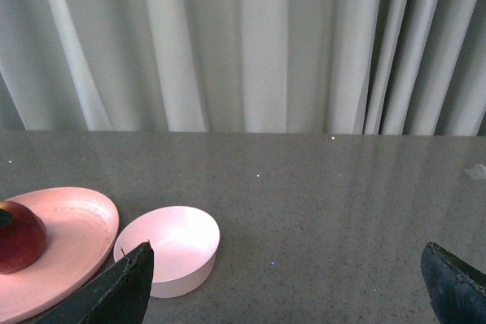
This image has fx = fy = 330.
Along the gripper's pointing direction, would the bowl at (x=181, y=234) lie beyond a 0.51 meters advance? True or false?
false

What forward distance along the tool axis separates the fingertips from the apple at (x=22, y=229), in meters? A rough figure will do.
Along the tool axis, the apple at (x=22, y=229) sits beyond the tool tip by 0.22 meters.

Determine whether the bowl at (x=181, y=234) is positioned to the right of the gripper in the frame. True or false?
false

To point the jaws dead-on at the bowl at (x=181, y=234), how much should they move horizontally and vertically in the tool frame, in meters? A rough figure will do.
The sideways and vertical offset from the gripper's axis to the bowl at (x=181, y=234) is 0.12 meters left and 0.22 meters down.

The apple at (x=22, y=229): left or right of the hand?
To reach the apple at (x=22, y=229), the hand has to go left.

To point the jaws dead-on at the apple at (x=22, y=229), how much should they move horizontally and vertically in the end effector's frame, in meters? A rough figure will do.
To center the apple at (x=22, y=229) on the tool axis, the gripper moves 0.29 meters left and 0.17 meters down.

